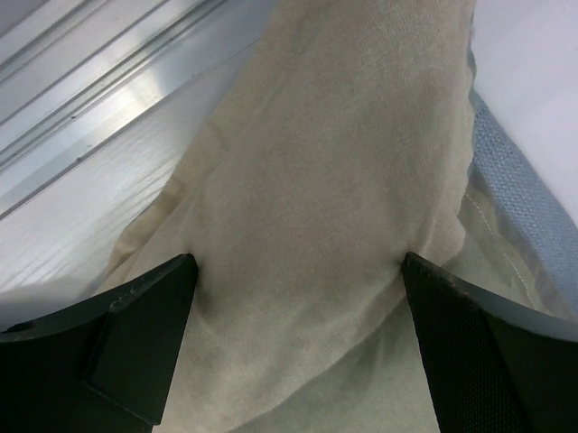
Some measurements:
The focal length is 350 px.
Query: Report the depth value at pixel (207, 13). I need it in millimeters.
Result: Roughly 169 millimeters.
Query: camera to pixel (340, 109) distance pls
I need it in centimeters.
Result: Roughly 14.7 centimeters.
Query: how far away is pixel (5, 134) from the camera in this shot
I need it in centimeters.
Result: Roughly 17.8 centimeters.
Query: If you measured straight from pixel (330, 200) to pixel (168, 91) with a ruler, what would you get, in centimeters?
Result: Roughly 10.1 centimeters.
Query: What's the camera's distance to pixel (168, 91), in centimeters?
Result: Roughly 17.8 centimeters.
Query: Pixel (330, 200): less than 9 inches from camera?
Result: Yes.
